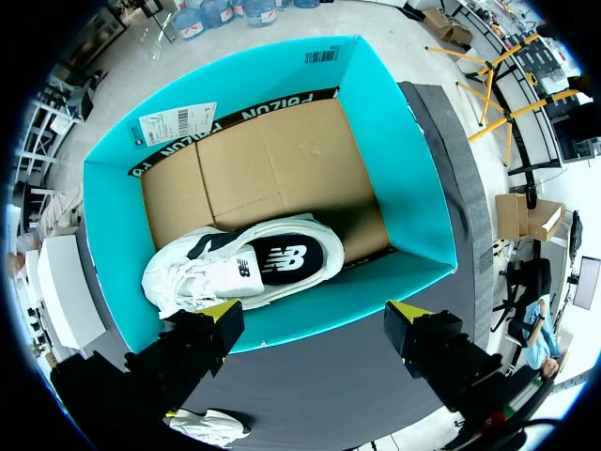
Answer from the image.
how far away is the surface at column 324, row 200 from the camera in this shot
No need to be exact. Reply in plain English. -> The camera sees the surface at column 324, row 200 at a depth of 29 cm.
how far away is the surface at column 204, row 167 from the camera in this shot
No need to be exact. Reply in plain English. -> The camera sees the surface at column 204, row 167 at a depth of 27 cm.
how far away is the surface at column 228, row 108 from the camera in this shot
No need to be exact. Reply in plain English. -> The camera sees the surface at column 228, row 108 at a depth of 22 cm.
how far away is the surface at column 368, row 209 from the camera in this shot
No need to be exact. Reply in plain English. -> The camera sees the surface at column 368, row 209 at a depth of 30 cm.
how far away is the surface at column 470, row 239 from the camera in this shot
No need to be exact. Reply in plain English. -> The camera sees the surface at column 470, row 239 at a depth of 33 cm.
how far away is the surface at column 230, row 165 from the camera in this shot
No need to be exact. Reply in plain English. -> The camera sees the surface at column 230, row 165 at a depth of 28 cm.
